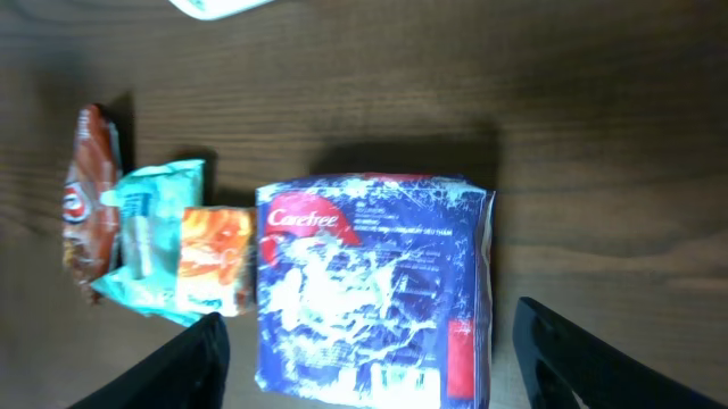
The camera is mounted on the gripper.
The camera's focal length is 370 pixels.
How far is pixel [369, 106] located from pixel [410, 103]?
a: 0.028 meters
b: 0.105 meters
c: 0.054 meters
d: 0.203 meters
Answer:
a
Seen from the camera, which is farther off, pixel [91, 128] or pixel [464, 88]?
a: pixel [464, 88]
b: pixel [91, 128]
Answer:
b
How far off is pixel [245, 59] from whoever took this picture?
a: 0.195 meters
b: 0.603 meters
c: 0.414 meters
d: 0.284 meters
Answer:
d
What distance is pixel [369, 106] from the camera at?
a: 0.248 meters
b: 0.074 meters
c: 0.111 meters
d: 0.166 meters
Answer:
a
